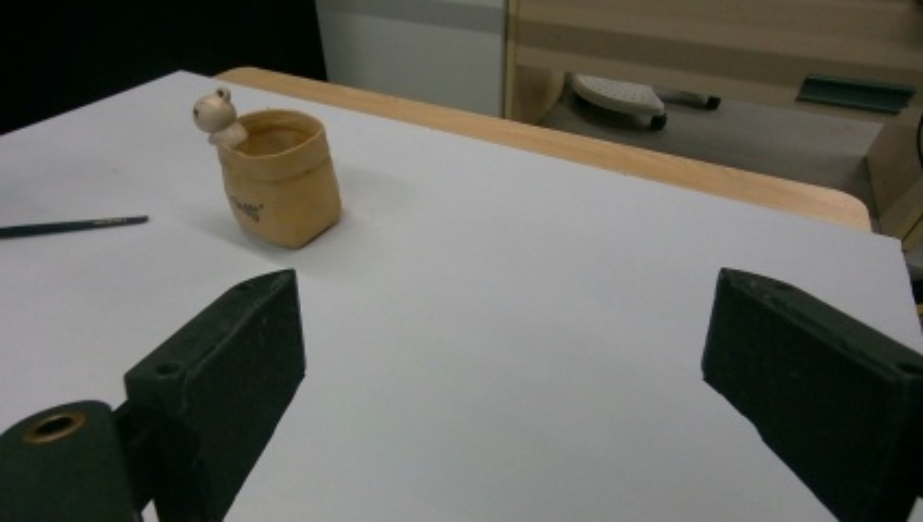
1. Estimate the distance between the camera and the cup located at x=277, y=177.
The cup located at x=277, y=177 sits about 305 mm away.
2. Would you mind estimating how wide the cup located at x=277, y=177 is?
Just about 76 mm.
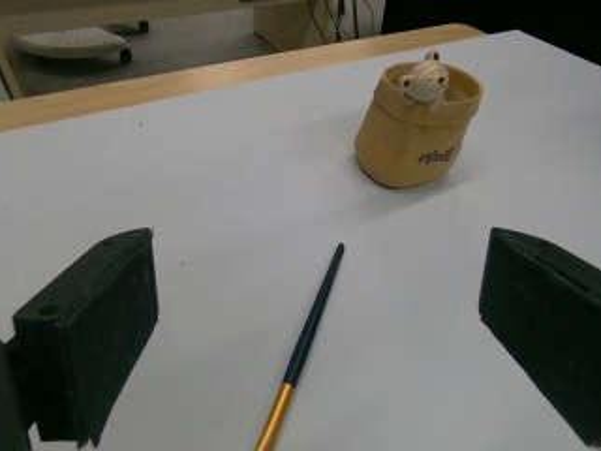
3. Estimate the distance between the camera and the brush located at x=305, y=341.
The brush located at x=305, y=341 sits about 229 mm away.
